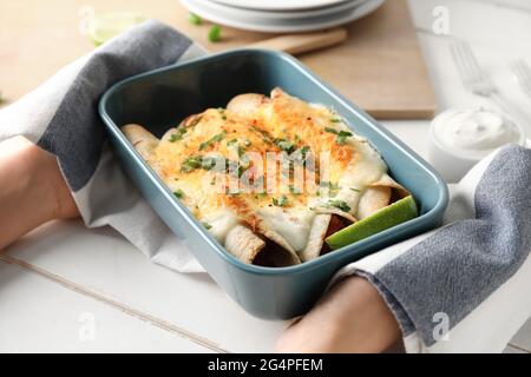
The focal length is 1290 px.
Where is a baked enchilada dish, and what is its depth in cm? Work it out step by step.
Position in the image: (270, 176)
Edge pixels: (124, 133), (405, 197)
Size in pixels = sqrt((405 - 124)^2 + (197 - 133)^2) = 288 px
Actual size: about 21.3 cm
Distance from the camera = focal length * actual size / size in pixels = 1290 * 21.3 / 288 = 95.4 cm
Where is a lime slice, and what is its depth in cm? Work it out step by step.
Position in the image: (375, 223)
Edge pixels: (328, 245), (415, 204)
Size in pixels = sqrt((415 - 328)^2 + (245 - 204)^2) = 96 px
Actual size: about 6.8 cm
Distance from the camera = focal length * actual size / size in pixels = 1290 * 6.8 / 96 = 91.4 cm
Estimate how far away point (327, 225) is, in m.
0.907
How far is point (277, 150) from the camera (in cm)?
98.2
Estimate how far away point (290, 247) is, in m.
0.897
